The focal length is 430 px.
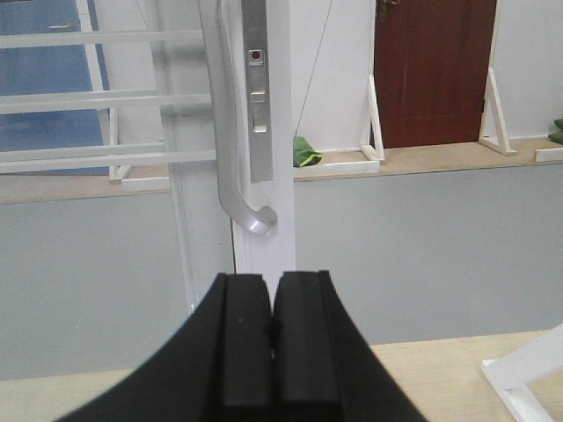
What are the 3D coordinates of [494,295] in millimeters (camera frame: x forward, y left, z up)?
(1627, -831, -391)

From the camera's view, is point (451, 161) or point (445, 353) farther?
point (451, 161)

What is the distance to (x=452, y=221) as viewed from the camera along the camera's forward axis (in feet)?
7.13

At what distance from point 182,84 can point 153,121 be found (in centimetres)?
5.5

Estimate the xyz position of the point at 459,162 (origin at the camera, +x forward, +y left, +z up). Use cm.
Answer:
(277.9, -120.0, 17.9)

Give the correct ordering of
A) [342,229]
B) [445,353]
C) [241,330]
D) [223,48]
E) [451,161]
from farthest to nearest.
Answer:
1. [451,161]
2. [342,229]
3. [445,353]
4. [223,48]
5. [241,330]

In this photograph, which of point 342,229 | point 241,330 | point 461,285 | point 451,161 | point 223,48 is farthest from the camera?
point 451,161

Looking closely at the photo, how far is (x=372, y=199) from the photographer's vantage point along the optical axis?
248.1 cm

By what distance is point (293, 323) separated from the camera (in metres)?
0.09

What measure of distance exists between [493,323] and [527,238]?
68.0 cm

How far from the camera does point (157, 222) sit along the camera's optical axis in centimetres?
56.0

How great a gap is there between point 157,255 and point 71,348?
1162 mm

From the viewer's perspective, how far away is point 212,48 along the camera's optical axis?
0.43m

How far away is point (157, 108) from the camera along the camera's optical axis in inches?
19.65

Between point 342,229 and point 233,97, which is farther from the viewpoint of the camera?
point 342,229

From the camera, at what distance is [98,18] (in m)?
0.49

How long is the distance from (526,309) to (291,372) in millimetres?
1760

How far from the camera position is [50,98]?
0.49m

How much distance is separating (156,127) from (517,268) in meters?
1.75

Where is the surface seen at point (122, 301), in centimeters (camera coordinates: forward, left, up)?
(164.7, 55.4, -42.0)

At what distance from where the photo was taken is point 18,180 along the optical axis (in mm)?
568

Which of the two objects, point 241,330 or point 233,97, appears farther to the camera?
point 233,97

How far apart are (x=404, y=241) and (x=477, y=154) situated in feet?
4.00
